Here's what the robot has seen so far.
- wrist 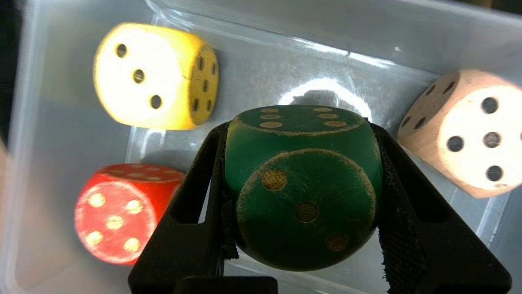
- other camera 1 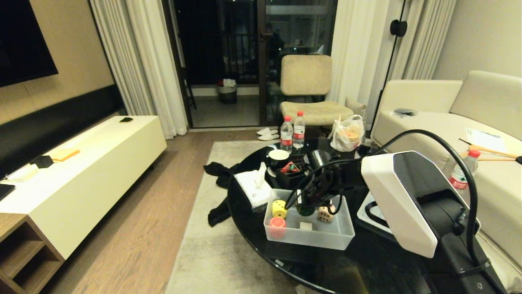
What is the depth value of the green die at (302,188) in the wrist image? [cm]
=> 8
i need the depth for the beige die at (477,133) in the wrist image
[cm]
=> 13
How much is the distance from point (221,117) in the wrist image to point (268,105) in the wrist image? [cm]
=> 3
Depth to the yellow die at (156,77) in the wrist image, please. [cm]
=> 15
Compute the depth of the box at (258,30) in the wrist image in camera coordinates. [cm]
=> 18
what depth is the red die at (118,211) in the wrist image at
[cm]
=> 16
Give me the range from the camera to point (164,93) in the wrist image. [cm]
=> 15
